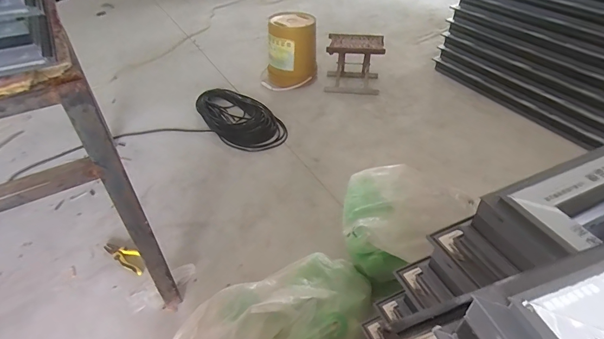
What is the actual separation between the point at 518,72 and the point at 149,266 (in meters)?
1.90

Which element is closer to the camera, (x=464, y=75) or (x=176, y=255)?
(x=176, y=255)

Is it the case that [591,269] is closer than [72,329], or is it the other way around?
[591,269]

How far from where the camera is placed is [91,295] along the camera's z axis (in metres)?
1.06

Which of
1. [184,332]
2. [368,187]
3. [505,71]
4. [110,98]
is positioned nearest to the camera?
[184,332]

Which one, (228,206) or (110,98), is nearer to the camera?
(228,206)

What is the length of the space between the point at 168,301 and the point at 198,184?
0.55m

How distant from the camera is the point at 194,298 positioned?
1080mm

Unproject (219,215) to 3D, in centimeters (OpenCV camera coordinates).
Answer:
(-31.0, 17.3, 133.6)

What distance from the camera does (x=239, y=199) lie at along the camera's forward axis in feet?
4.55

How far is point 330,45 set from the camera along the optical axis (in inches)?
76.16

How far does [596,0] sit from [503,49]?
0.41 meters

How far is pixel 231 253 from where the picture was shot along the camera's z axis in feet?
4.01

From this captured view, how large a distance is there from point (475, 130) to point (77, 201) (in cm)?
175.4

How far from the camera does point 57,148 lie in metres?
1.53

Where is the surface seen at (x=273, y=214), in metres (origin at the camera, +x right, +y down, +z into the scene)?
(-0.106, 0.167, 1.324)

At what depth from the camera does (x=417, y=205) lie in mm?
1017

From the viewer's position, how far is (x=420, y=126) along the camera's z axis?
1755 mm

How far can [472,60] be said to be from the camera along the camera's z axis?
2.00 metres

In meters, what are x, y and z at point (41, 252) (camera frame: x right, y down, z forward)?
(-0.870, 0.278, 1.183)

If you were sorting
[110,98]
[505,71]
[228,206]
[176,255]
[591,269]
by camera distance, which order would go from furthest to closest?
[110,98] → [505,71] → [228,206] → [176,255] → [591,269]

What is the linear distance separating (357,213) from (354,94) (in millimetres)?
1060

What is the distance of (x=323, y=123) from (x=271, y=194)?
1.975ft
